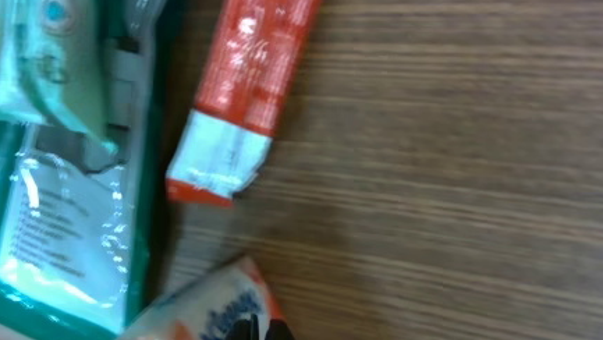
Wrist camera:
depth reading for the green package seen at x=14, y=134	163 mm.
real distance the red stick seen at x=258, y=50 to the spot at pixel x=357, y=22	31 mm.
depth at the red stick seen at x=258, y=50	130 mm.
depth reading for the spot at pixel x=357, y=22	135 mm.
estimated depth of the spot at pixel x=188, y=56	152 mm.
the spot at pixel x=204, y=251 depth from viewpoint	161 mm.
